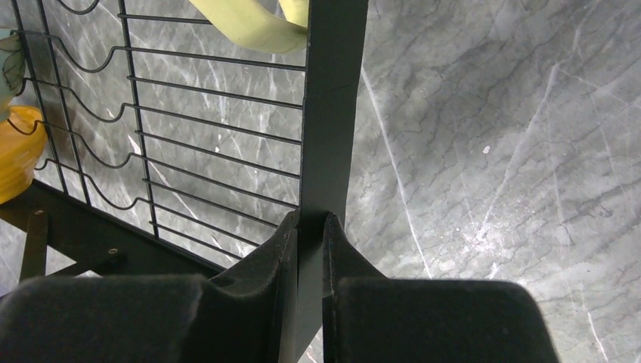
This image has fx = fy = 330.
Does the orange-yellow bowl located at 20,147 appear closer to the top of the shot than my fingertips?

yes

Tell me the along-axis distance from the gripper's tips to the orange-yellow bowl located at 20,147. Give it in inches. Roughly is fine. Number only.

5

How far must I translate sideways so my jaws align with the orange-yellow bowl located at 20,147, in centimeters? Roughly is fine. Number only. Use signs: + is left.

25

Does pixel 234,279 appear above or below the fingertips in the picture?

below

